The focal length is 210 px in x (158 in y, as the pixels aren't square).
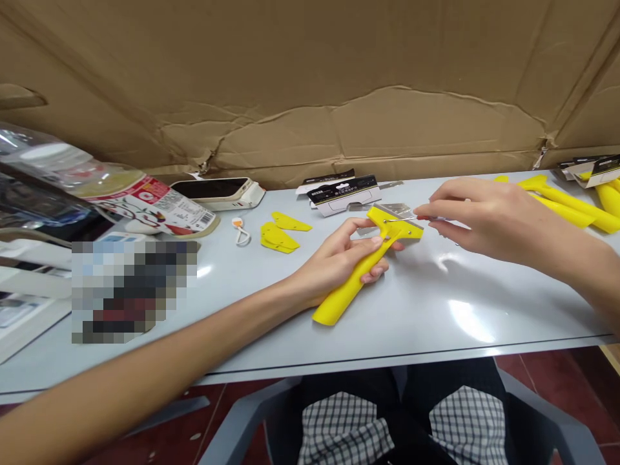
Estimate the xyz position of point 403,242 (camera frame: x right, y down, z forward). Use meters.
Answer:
(0.129, 0.020, 0.284)

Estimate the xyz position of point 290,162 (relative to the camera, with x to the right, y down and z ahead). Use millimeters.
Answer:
(-32, -177, 448)

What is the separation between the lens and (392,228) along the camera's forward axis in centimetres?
25.4

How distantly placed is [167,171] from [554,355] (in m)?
1.361

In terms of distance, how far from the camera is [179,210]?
1.379 feet

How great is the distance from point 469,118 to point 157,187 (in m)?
0.491

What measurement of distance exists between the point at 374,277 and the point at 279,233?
8.16 inches

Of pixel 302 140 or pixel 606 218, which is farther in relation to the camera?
pixel 302 140

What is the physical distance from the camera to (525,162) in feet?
0.935

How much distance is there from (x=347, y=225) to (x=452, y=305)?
18.0 cm

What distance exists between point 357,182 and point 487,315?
30.6 cm

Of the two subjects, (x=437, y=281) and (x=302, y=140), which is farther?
(x=302, y=140)

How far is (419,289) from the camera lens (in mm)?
228

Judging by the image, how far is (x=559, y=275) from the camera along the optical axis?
98mm

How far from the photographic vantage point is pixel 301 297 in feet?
0.762

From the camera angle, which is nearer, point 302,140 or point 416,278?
point 416,278

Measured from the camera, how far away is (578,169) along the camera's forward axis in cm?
20.5

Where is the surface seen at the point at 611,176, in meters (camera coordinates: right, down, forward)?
(0.446, -0.121, 0.164)

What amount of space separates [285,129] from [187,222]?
25.2 centimetres

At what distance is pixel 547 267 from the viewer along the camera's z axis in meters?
0.101

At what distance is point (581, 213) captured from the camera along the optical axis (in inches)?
6.83
